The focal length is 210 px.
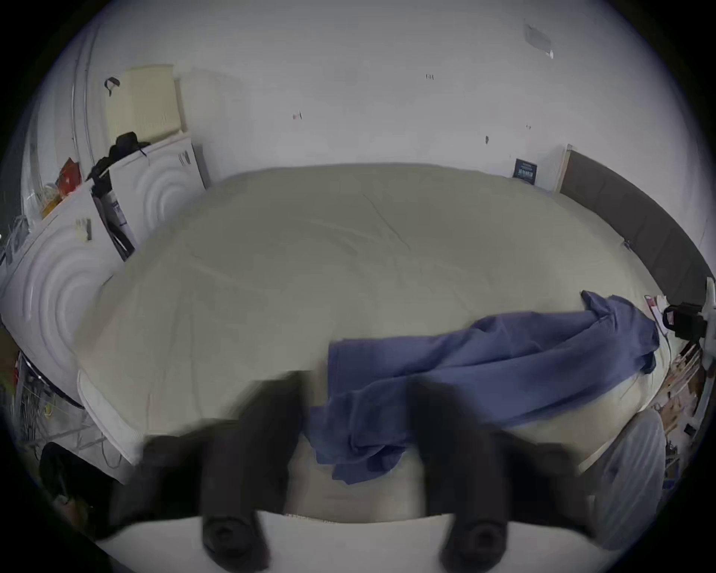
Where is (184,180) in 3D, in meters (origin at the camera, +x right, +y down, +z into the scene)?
(-0.885, -0.544, 0.744)

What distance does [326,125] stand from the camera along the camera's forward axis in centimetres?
83.3

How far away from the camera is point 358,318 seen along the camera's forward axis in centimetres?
25.2

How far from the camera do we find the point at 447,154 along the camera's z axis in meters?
0.90

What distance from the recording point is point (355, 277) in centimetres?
30.3

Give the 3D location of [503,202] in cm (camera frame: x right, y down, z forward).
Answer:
(47.3, -27.8, 55.0)

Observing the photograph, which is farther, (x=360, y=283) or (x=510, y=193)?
(x=510, y=193)

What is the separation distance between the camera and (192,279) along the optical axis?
31.5cm

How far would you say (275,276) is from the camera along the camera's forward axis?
12.33 inches

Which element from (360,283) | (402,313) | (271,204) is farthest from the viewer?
(271,204)

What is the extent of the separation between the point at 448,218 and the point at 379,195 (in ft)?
0.66

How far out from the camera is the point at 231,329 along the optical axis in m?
0.24

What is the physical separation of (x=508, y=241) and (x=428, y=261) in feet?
0.73

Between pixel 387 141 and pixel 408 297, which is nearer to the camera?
pixel 408 297

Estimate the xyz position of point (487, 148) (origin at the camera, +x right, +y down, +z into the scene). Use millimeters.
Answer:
(695, -747, 837)

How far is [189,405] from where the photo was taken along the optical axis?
167mm

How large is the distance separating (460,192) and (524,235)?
0.889 ft

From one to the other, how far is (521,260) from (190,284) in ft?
2.04

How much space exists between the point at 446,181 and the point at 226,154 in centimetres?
115.9

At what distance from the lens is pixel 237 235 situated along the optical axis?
1.364ft

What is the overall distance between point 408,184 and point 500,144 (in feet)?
2.55

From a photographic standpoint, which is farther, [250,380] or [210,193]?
[210,193]

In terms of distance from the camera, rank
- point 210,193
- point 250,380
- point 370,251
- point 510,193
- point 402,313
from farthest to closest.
1. point 210,193
2. point 510,193
3. point 370,251
4. point 402,313
5. point 250,380
